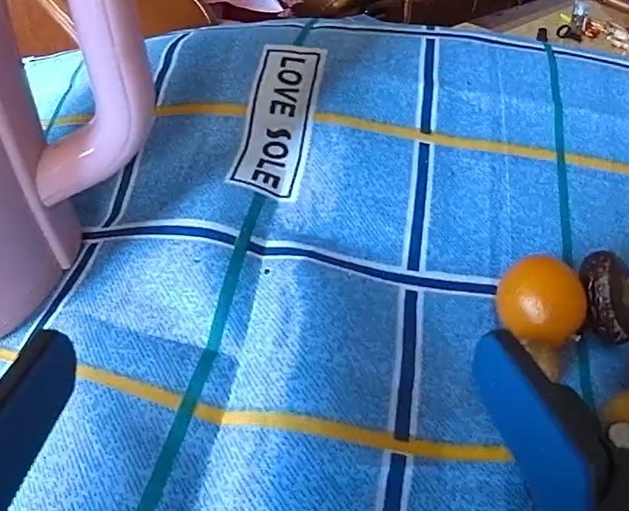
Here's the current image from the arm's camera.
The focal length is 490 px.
Operator: Please tell me the depth of the spot at pixel (257, 6) as seen from the camera.
(A) 1.949 m
(B) 1.117 m
Robot: B
Operator: Is it the case that the spot at pixel (139, 339) lies farther from the camera than the spot at pixel (91, 36)?
(A) Yes
(B) No
Robot: A
Operator: From the viewpoint of this shot, is the spot at pixel (586, 28) under 0.6 m away?
(A) Yes
(B) No
Robot: B
Operator: What distance separates the spot at pixel (99, 266) from the camera?
(A) 0.209 m
(B) 0.101 m
Robot: A
Operator: Need depth of the spot at pixel (360, 145) from the camera.
(A) 0.236 m
(B) 0.380 m
Robot: A
Operator: Depth estimate for the spot at pixel (426, 158), please.
(A) 0.236 m
(B) 0.505 m
Robot: A
